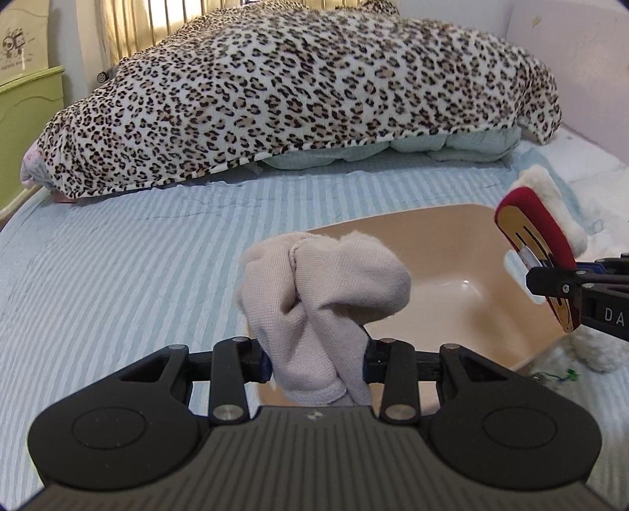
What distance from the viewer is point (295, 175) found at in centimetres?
61.4

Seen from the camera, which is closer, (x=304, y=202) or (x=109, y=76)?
(x=304, y=202)

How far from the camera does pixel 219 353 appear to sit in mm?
88

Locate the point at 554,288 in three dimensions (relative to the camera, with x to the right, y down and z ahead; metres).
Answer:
(0.147, 0.020, 0.135)

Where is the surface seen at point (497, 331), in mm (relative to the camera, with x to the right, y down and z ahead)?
(222, 93, 299)

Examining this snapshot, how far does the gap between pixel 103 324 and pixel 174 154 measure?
39.3 cm

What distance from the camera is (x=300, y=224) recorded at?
0.485 metres

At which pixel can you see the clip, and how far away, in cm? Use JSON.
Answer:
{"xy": [535, 240], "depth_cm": 15.3}

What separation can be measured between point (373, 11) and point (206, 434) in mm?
1348

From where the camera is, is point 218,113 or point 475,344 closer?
point 475,344

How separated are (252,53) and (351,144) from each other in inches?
11.18

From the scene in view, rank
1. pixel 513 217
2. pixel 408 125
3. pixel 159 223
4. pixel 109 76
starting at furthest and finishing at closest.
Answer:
pixel 109 76, pixel 408 125, pixel 159 223, pixel 513 217

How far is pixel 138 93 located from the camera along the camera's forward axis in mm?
524

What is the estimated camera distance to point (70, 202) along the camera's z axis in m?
0.627

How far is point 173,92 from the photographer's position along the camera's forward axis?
512 millimetres

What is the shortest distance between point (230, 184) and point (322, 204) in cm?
21.0

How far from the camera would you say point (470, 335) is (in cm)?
30.4

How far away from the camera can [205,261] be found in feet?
1.380

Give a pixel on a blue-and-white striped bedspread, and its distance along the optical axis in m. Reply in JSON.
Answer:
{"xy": [118, 275], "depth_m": 0.397}
